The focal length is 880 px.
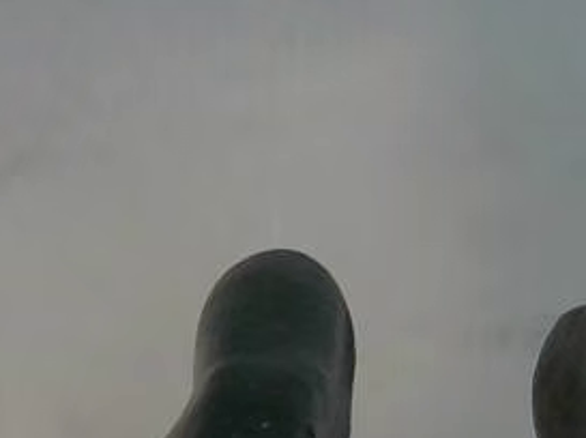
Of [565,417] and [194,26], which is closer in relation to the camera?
[565,417]

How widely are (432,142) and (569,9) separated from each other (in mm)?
46

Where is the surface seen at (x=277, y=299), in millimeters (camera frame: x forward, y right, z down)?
(92, -1, 8)

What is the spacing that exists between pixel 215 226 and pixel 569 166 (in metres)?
0.096

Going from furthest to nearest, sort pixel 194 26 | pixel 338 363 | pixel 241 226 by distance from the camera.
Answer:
pixel 241 226 → pixel 194 26 → pixel 338 363

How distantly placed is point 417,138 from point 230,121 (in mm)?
47

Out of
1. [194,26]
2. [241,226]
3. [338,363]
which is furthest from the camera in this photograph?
[241,226]

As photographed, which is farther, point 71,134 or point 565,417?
point 71,134

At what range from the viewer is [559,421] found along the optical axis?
0.303 ft

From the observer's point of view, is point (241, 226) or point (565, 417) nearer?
point (565, 417)

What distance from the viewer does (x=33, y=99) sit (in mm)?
207

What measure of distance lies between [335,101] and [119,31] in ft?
0.169

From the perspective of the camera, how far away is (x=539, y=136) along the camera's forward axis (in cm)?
22.7

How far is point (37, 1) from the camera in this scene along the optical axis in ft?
0.632

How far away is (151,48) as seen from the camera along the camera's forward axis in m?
0.201

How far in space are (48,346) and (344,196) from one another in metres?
0.094

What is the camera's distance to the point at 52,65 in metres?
0.202

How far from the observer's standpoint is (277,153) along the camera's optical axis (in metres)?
0.222

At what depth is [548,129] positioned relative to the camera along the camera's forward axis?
0.226 metres

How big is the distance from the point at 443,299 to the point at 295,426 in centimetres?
19.8

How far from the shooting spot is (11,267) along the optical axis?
0.236 metres

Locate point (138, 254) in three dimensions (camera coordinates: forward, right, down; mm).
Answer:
(237, -40, 9)

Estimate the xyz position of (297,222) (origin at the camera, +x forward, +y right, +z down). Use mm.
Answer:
(236, 1, 1)
